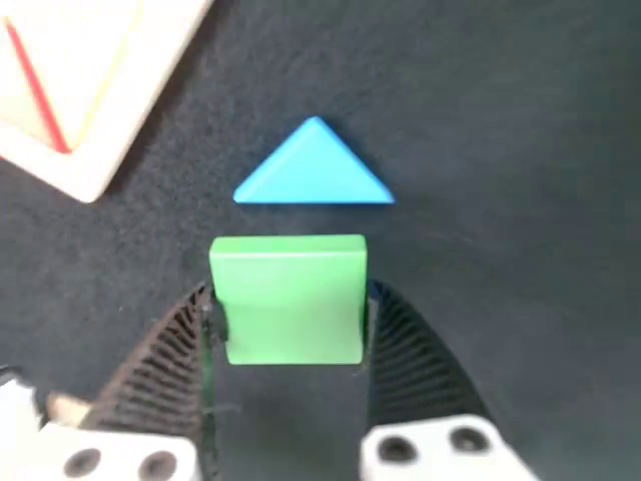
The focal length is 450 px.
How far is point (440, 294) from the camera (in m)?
0.173
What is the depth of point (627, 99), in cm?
14.3
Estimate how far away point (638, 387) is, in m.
0.196
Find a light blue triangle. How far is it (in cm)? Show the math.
Location: (313, 166)
Edge pixels: (313, 116), (313, 203)
Span in the image = 203 - 116 = 87 px
True span ~ 2.7 cm
Distance from the camera = focal length * true span / span in the image = 450 * 2.7 / 87 = 14.0 cm
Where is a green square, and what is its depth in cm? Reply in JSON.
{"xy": [290, 300], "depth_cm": 12.2}
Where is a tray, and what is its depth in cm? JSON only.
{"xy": [84, 170], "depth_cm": 14.1}
